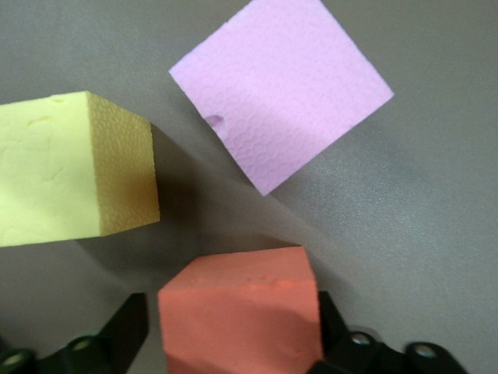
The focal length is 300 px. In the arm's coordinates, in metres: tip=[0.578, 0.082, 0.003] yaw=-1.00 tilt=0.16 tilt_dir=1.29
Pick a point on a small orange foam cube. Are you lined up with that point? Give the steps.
Small orange foam cube: at (239, 311)
Spot straight below the gripper: (230, 298)
Gap right in the image ≈ 0.012 m
Gap up in the image ≈ 0.013 m, ignoring height (the point only appears below the landing spot because of the viewpoint)
Image right, in the arm's axes = (cos(yaw), sin(yaw)) = (cos(-1.00), sin(-1.00)) = (0.540, -0.841)
Image up, in the arm's axes = (-sin(yaw), cos(yaw)) = (0.841, 0.540)
Move = gap right * image right + gap up * image up = 0.012 * (0.540, -0.841) + 0.013 * (0.841, 0.540) = (0.017, -0.003) m
New position = tip + move = (0.578, 0.082) + (0.017, -0.003) = (0.595, 0.079) m
Length of the move = sqrt(0.017^2 + (-0.003)^2) = 0.017 m
Lined up (within 0.02 m)? 0.017 < 0.02, so yes
